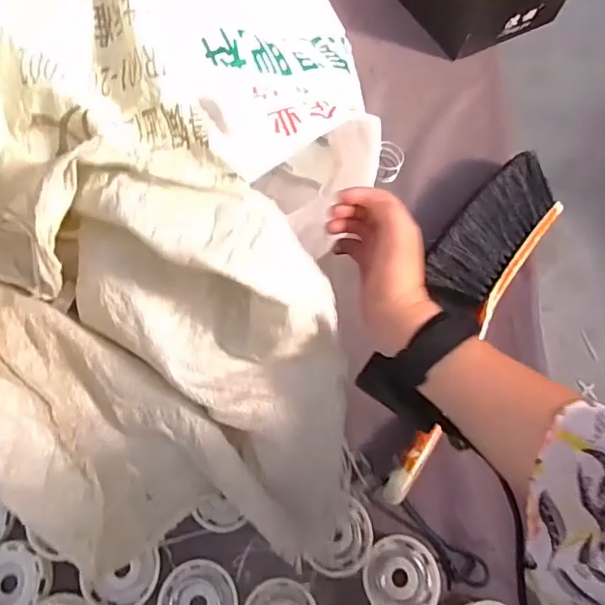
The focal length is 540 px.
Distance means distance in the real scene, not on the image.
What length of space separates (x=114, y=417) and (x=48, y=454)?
0.327 ft

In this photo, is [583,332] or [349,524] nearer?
[349,524]

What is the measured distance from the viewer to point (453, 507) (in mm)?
523

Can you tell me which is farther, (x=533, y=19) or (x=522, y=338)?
(x=533, y=19)

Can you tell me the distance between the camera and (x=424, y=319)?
0.40m

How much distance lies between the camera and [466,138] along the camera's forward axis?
0.64 meters

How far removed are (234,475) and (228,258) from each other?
197 millimetres

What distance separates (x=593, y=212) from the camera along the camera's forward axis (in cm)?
135.3

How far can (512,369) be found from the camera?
0.37 metres

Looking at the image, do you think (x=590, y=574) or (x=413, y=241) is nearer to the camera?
(x=590, y=574)

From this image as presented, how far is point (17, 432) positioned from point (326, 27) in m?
0.53

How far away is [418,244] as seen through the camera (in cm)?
42.2

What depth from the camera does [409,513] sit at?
51.7 cm

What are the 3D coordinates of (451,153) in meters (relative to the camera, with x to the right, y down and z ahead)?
(0.178, -0.179, 0.634)

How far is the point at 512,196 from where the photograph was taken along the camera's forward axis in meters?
0.57

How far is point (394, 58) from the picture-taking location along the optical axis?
681 millimetres

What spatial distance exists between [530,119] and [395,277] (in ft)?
3.90

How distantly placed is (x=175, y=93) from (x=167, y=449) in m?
0.30

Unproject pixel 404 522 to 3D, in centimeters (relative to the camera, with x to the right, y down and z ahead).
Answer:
(9.0, 19.3, 51.5)

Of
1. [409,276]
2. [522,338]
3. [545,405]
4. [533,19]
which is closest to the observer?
[545,405]

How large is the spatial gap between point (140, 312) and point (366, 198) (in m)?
0.20

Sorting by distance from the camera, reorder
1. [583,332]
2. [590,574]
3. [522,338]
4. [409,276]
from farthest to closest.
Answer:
[583,332]
[522,338]
[409,276]
[590,574]

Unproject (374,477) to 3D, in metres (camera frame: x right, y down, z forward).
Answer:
(0.062, 0.149, 0.496)
